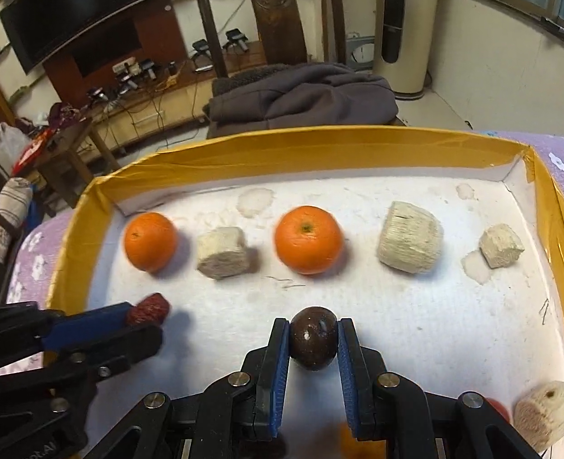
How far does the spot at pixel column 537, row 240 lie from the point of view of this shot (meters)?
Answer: The depth is 0.130 meters.
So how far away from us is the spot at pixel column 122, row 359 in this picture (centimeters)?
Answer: Its depth is about 9.5 centimeters.
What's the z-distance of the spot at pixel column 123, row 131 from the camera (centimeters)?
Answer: It's about 136.7 centimeters away.
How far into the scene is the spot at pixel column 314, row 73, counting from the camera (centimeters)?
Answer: I'd estimate 63.9 centimeters.
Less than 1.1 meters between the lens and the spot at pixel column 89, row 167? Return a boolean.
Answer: False
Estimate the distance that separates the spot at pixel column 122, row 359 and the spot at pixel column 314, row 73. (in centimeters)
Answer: About 72.8 centimeters apart.
